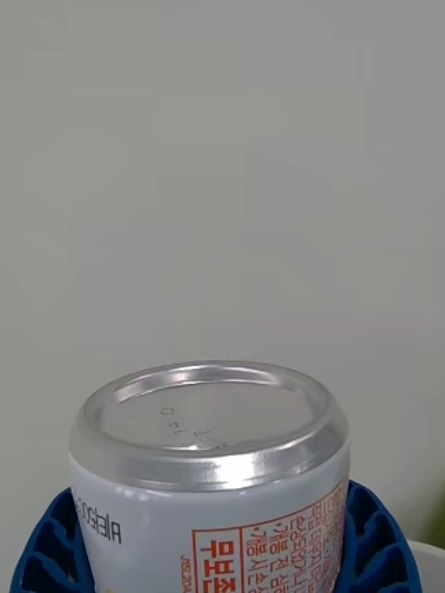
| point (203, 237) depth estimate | 27.8cm |
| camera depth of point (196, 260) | 27.9cm |
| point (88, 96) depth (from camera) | 24.2cm |
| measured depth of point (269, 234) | 29.7cm |
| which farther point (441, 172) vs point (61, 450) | point (441, 172) |
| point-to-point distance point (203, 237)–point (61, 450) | 13.1cm |
